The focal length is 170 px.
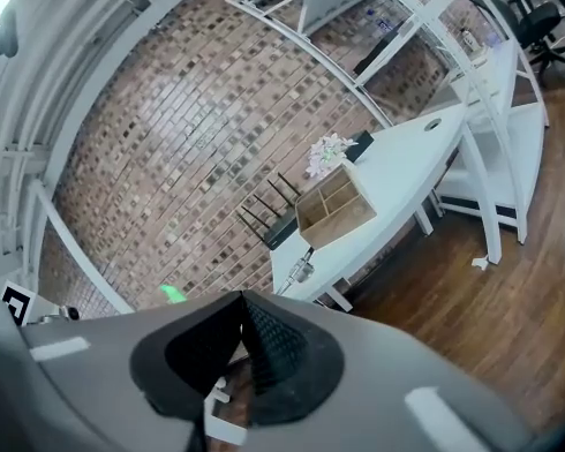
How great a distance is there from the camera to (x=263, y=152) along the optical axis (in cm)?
87.2

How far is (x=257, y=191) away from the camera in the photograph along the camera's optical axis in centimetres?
92.8

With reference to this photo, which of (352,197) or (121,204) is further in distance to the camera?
(121,204)

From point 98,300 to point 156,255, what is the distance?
3.509 ft

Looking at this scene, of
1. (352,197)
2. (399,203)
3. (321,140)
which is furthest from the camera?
(321,140)

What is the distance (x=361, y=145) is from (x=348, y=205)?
0.522 metres

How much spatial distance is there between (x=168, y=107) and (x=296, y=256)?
105.4cm

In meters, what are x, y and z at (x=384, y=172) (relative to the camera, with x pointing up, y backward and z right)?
(0.157, -0.508, 0.321)

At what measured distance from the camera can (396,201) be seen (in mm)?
387

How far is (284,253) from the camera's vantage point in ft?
2.143

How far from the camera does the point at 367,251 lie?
16.32 inches

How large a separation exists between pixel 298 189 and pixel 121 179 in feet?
3.733

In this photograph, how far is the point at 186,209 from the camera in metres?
0.914

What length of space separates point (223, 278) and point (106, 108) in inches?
57.06

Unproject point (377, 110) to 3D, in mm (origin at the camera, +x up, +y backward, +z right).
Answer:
(605, -807, 546)

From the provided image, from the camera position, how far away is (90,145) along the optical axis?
0.703m

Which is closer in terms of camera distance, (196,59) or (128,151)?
(196,59)

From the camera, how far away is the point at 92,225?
87.1 cm

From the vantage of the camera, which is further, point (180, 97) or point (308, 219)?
point (180, 97)

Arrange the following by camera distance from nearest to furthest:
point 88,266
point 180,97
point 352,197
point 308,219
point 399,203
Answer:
point 399,203
point 352,197
point 308,219
point 180,97
point 88,266

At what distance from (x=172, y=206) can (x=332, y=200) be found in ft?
2.956

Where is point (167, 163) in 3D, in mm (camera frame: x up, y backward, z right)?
(362, -828, -657)

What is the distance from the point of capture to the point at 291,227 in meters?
0.731
